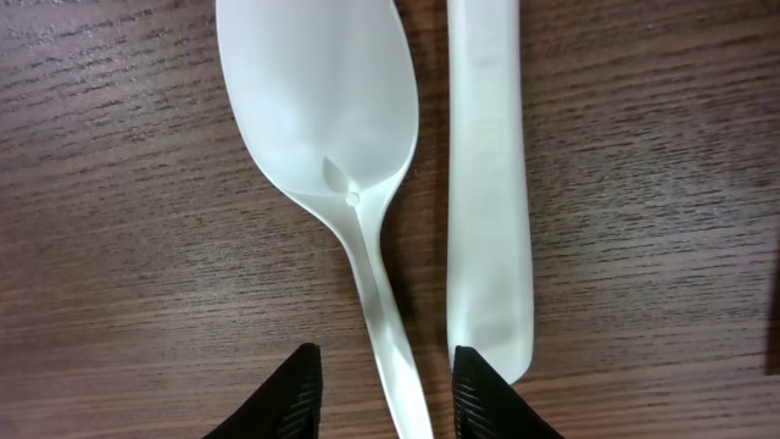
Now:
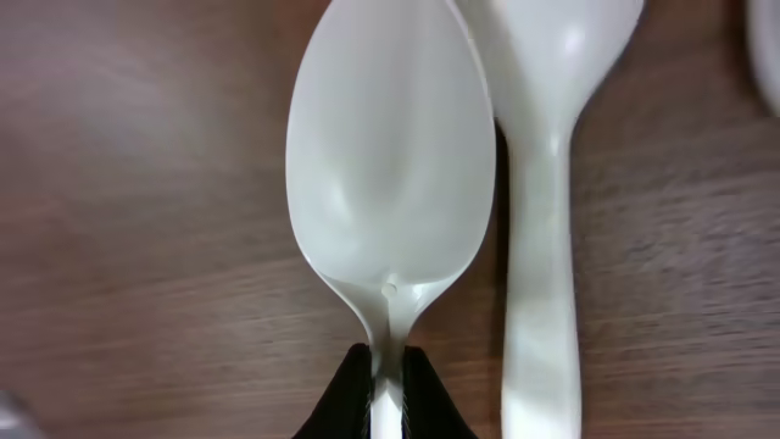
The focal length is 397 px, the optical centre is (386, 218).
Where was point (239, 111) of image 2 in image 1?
out of view
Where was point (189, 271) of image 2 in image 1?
[92, 146]
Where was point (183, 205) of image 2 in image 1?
[77, 49]
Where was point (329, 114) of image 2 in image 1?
out of view
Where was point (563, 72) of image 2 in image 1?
out of view
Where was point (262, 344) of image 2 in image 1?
[189, 245]
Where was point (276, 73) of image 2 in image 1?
out of view
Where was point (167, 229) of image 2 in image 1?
[59, 86]
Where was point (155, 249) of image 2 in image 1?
[44, 114]
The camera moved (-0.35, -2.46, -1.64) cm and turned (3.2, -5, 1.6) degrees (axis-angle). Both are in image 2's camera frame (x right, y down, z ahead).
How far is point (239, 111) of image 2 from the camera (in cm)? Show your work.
Match in image 1: out of view, so can't triangulate
Estimated depth ~ 9.1 cm
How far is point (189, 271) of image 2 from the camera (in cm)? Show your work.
Match in image 1: (92, 146)
Lens distortion: small
Corrected for the turn = (92, 146) rotated by (-3.2, 5, -1.6) degrees = (143, 179)
Shift in y = 179 - 271 = -92 px
Pixels from centre = 179 - 218 = -39 px
Depth = (focal length * move down - pixels from centre * move ahead) / shift = (397 * (-2.46) - (-39) * (-1.64)) / (-92) = (-976.62 - 63.96) / (-92) = -1040.58 / (-92) = 11.3 cm
